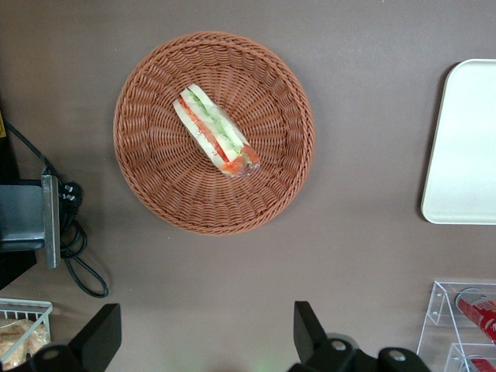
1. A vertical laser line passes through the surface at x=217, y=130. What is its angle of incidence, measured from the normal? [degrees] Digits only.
44
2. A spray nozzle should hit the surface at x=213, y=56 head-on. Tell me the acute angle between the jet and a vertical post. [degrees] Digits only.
61
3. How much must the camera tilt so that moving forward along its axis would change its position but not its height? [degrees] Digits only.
74
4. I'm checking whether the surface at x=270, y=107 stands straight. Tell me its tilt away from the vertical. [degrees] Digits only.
78
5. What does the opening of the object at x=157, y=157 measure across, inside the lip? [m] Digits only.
0.272
